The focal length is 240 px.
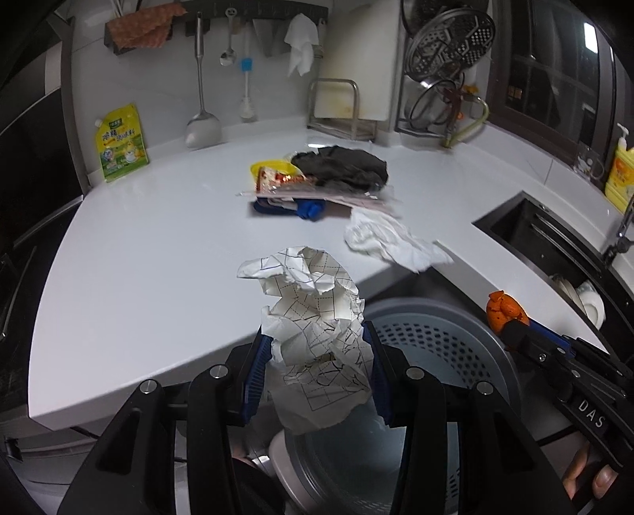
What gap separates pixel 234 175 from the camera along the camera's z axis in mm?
379

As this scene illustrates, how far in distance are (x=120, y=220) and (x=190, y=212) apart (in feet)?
0.429

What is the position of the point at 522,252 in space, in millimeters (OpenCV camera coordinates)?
(581, -37, 503)

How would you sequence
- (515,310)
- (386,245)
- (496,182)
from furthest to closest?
(496,182) → (386,245) → (515,310)

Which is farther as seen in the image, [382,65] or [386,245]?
[382,65]

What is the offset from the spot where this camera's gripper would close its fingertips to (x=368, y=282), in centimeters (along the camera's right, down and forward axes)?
(4.7, -1.9, 9.0)

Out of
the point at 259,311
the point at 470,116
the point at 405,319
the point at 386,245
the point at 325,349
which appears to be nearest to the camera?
the point at 325,349

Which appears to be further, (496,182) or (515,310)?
(496,182)

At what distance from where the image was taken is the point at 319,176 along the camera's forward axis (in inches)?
11.23

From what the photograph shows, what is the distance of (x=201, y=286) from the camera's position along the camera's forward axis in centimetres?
19.5

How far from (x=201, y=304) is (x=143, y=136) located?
0.562m

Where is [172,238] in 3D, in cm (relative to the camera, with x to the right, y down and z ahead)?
(-16.7, -3.1, 24.4)

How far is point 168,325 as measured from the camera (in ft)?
0.533

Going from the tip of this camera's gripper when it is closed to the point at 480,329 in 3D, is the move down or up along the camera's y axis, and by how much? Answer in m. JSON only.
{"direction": "down", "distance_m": 0.045}

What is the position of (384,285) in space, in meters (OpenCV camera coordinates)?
(0.071, 0.021, 0.246)

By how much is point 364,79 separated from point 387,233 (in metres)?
0.474

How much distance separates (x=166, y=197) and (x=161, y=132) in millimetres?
316

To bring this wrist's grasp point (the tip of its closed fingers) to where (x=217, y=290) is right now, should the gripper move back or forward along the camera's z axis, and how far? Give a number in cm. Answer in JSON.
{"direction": "forward", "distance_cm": 6.2}

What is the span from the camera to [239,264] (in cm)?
21.7

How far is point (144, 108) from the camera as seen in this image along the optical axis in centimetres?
39.1

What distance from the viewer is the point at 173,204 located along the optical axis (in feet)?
1.003

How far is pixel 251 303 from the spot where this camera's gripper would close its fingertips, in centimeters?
7.5

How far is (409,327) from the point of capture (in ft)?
0.977

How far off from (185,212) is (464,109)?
0.840m

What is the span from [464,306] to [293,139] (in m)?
0.553

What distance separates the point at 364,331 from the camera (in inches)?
3.90
